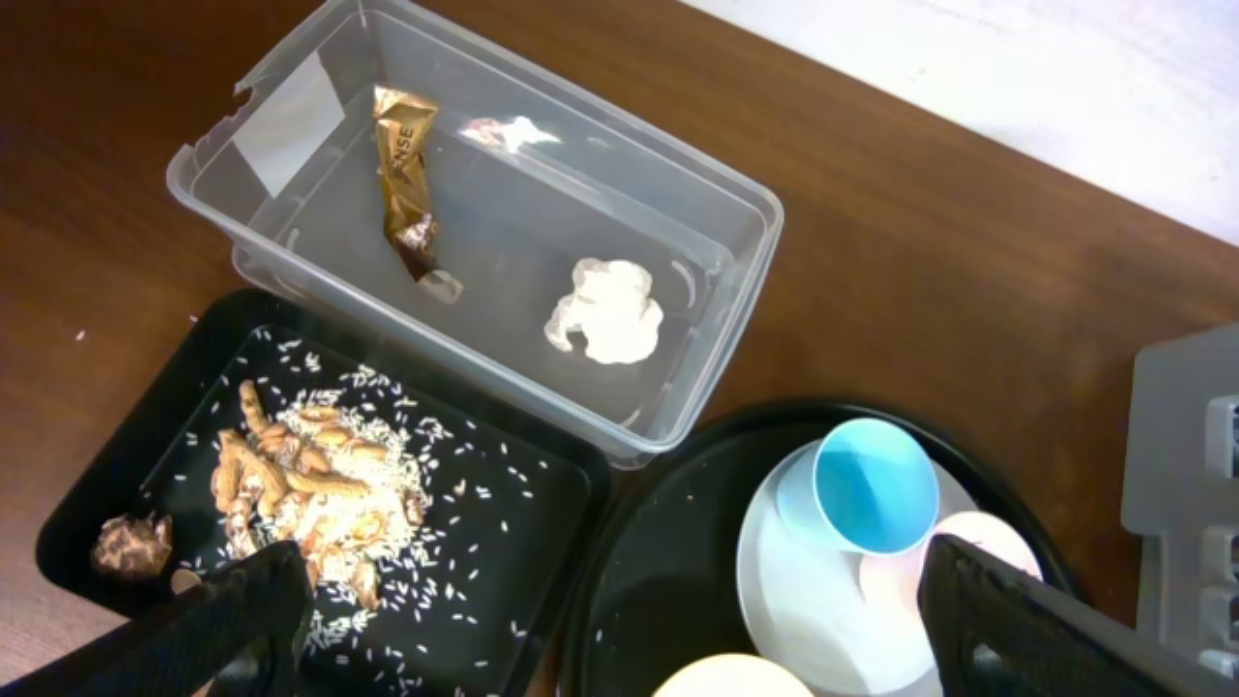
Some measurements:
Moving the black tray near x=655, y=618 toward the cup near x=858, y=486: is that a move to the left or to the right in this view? Right
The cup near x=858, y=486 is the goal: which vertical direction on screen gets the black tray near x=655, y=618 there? Up
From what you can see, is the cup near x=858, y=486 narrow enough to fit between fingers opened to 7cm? No
